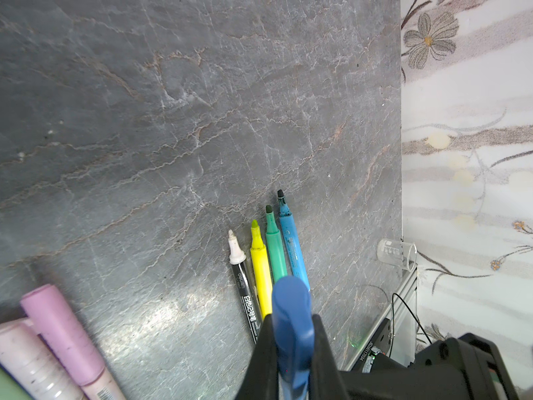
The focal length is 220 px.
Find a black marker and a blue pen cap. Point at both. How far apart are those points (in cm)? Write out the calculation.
Black marker: pixel (237, 257), depth ≈ 19.0 cm
Blue pen cap: pixel (292, 321), depth ≈ 7.2 cm
Offset in the image plane ≈ 4.9 cm
Depth offset = 19.0 - 7.2 = 11.8 cm
Total distance = √(offset in the image plane² + depth offset²) = √(4.9² + 11.8²) = 12.8 cm
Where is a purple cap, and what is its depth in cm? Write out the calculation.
Location: (45, 306)
Edge pixels: (34, 289), (93, 381)
Apparent size = √((93 - 34)² + (381 - 289)²) = 109 px
True size ≈ 5.9 cm
Depth = focal length × true size / apparent size = 220 × 5.9 / 109 = 11.9 cm
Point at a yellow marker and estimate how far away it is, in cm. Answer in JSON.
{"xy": [259, 250], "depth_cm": 20.5}
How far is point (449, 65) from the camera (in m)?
0.474
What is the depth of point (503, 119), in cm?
44.0
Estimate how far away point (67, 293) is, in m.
0.126
